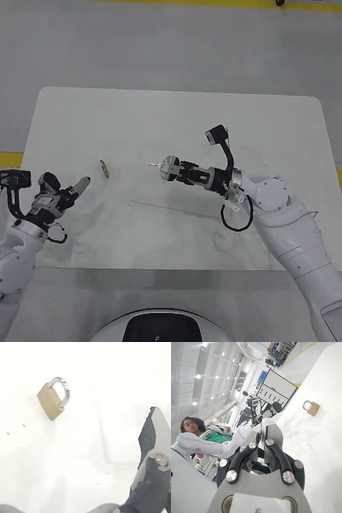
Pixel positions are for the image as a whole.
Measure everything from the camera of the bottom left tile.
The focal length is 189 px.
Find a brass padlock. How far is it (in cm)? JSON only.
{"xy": [51, 403], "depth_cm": 25.8}
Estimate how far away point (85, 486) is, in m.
0.247
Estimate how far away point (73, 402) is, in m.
0.308
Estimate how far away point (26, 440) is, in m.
0.241
